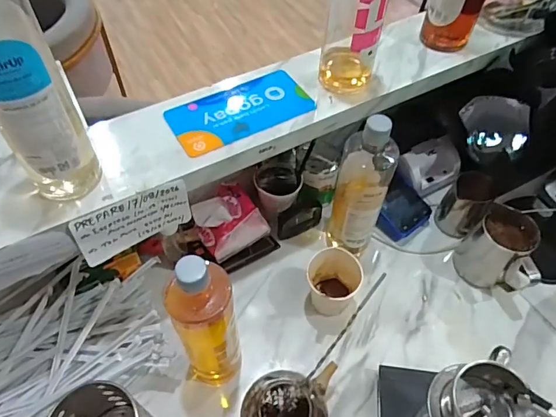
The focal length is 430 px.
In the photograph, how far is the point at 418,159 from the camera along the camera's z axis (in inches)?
29.07

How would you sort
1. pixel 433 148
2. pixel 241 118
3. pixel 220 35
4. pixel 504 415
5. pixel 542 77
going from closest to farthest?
1. pixel 504 415
2. pixel 241 118
3. pixel 542 77
4. pixel 433 148
5. pixel 220 35

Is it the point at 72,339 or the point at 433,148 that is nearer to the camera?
the point at 72,339

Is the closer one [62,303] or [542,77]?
[62,303]

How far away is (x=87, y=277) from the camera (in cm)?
61.3

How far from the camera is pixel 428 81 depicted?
602 millimetres

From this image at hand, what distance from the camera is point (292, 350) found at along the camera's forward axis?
0.625m

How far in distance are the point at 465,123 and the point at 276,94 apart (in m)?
0.357

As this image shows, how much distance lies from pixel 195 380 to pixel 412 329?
0.322 metres

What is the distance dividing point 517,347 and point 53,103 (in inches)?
26.65

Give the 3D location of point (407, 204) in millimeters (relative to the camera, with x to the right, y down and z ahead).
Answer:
(219, -6, 734)

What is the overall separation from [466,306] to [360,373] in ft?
0.663

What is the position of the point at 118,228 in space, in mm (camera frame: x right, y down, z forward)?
(-178, 22, 476)

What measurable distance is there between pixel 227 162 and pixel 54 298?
32.3 cm

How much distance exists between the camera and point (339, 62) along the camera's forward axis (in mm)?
569

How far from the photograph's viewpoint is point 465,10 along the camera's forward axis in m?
0.585

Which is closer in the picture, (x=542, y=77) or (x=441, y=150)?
(x=542, y=77)

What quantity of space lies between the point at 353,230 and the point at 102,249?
0.351 m

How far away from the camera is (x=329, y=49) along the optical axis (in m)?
0.549

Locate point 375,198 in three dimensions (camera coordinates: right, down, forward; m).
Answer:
(0.132, -0.014, 0.582)

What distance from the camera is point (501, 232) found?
24.86 inches

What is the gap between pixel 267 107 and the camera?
55.0cm

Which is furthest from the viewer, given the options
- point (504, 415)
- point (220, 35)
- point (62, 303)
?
point (220, 35)
